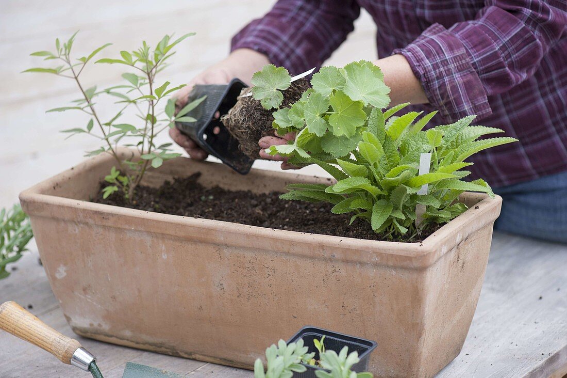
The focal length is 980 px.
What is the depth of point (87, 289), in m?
1.222
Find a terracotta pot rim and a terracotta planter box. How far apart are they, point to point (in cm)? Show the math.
Terracotta pot rim: pixel (424, 248), depth: about 101.3 cm
Terracotta planter box: pixel (251, 274), depth: about 110.9 cm
Offset across the image: about 18.5 cm
Depth offset = 110.9 - 101.3 = 9.6 cm
Straight-line distance = sqrt(offset across the image^2 + depth offset^2) = sqrt(18.5^2 + 9.6^2) = 20.8 cm
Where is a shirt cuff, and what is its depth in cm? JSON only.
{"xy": [446, 74], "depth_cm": 122.3}
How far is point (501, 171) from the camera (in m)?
1.515
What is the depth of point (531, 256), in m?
1.435
